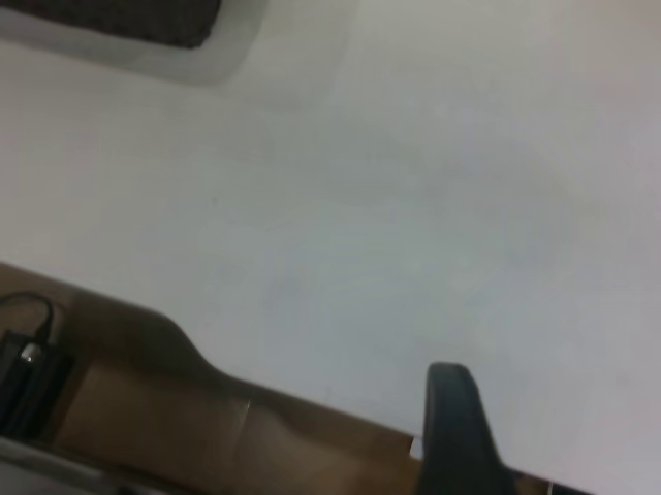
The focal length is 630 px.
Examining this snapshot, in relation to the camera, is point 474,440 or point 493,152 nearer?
point 474,440

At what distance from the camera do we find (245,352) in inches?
16.01

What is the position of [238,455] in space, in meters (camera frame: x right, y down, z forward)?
(-0.163, 0.381, 1.185)

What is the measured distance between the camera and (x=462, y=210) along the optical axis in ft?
1.420

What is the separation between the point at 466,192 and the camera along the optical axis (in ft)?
1.432

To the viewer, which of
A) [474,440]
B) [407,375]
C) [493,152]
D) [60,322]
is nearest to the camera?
[474,440]

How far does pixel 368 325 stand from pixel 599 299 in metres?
0.154

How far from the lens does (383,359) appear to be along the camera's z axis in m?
0.406

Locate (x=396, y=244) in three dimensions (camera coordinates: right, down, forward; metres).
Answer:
(0.048, -0.005, 0.426)

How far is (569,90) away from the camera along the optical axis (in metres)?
0.458

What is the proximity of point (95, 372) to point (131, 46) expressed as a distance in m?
0.905

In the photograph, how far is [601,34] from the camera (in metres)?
0.470

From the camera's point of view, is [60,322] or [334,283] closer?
[334,283]

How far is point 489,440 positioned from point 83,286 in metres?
0.371

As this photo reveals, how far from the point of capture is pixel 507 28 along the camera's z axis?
0.470 m

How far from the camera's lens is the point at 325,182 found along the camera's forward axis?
437mm

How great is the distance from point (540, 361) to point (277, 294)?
17.6 cm

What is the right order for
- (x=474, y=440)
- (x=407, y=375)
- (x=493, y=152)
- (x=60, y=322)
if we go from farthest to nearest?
(x=60, y=322) → (x=493, y=152) → (x=407, y=375) → (x=474, y=440)

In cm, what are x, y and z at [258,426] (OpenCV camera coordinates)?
(-12.6, 33.1, 119.6)

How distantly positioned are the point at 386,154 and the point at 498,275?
0.114 m

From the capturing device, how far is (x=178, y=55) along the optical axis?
0.462 meters

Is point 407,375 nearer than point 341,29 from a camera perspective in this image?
Yes

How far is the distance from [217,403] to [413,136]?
2.924 ft
